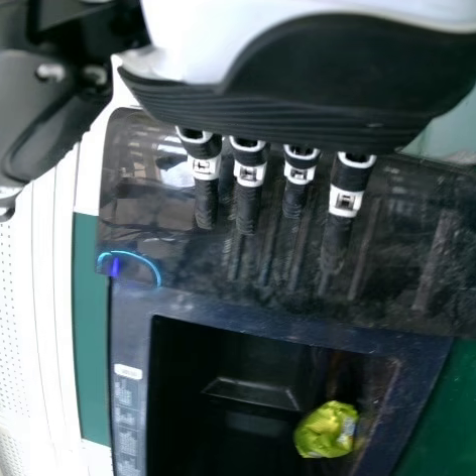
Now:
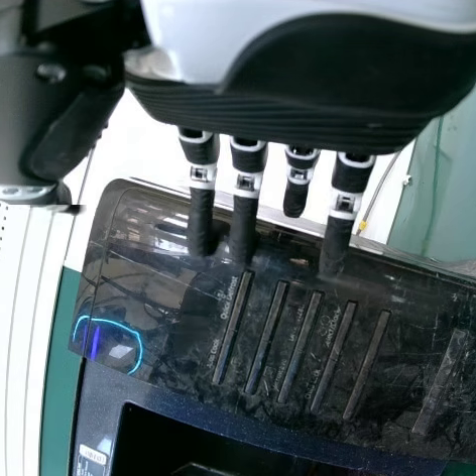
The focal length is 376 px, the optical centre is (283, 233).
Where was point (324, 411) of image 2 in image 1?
[330, 295]
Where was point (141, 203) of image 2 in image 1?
[140, 126]
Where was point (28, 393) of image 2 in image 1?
[58, 341]
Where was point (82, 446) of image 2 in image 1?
[117, 365]
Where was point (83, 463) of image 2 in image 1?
[120, 382]
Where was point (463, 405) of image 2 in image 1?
[458, 282]
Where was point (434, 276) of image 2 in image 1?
[418, 162]
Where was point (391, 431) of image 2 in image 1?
[393, 309]
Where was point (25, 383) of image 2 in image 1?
[54, 332]
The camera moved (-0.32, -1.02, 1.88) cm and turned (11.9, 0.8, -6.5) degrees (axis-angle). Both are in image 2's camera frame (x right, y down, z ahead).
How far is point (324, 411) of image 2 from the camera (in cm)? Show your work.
Match in image 1: (330, 295)
Lens distortion: too large to triangulate
Estimated depth ≈ 17.4 cm
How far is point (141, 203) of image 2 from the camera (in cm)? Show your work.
Match in image 1: (140, 126)
Lens distortion: too large to triangulate
Estimated depth ≈ 17.8 cm
